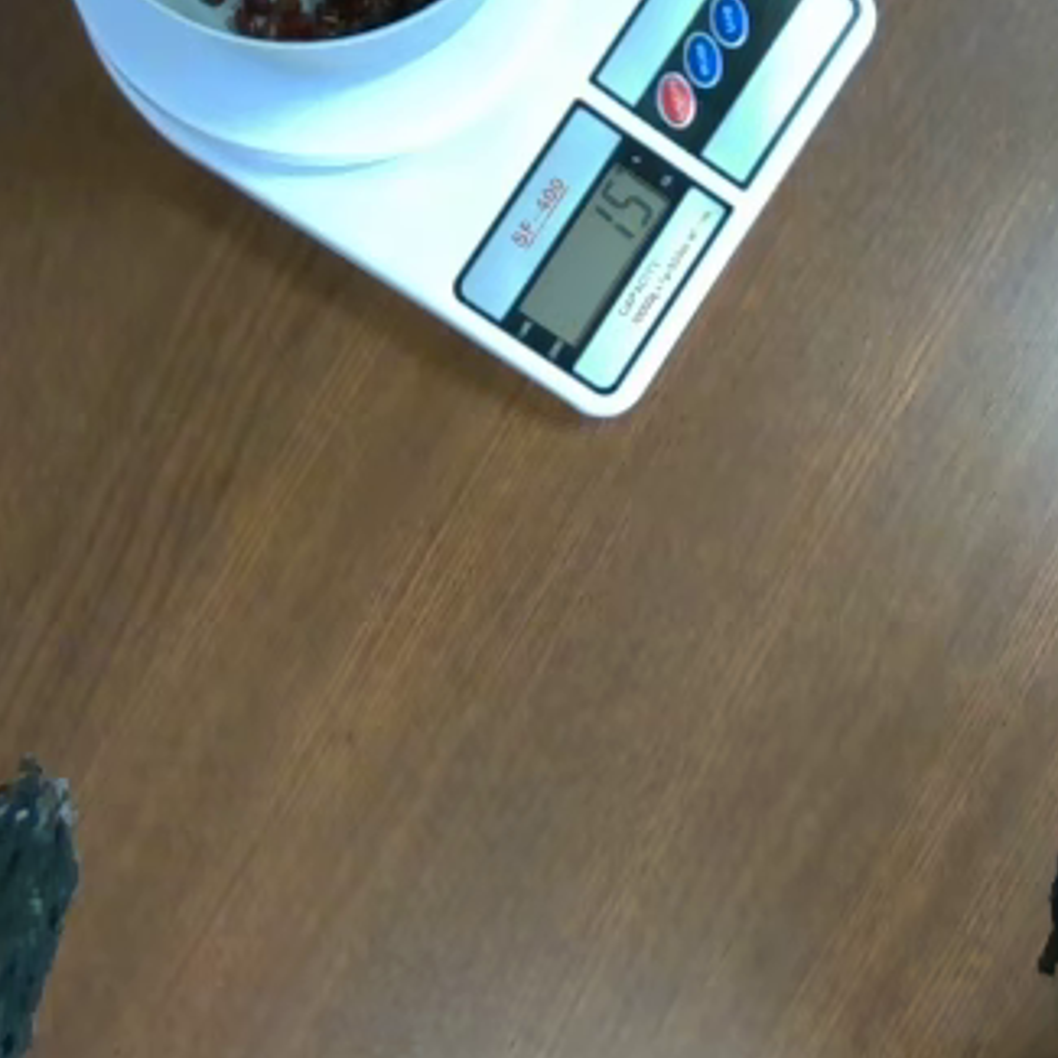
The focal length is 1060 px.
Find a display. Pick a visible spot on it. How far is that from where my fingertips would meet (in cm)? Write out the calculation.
Where the fingertips would meet: pixel (571, 855), depth: about 9.5 cm
Display: pixel (626, 206), depth: about 30.8 cm
Forward = object depth - fingertip depth = 30.8 - 9.5 = 21.3 cm
Right of the fingertips: about 1.4 cm
Down from the fingertips: about -11.4 cm
Straight-line distance = sqrt(forward^2 + right^2 + down^2) = sqrt(21.3^2 + 1.4^2 + (-11.4)^2) = 24.2 cm
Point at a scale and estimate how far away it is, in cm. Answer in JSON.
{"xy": [538, 170], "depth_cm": 30.4}
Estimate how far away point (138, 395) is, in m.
0.32
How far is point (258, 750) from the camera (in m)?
0.32
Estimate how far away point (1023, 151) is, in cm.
33.0
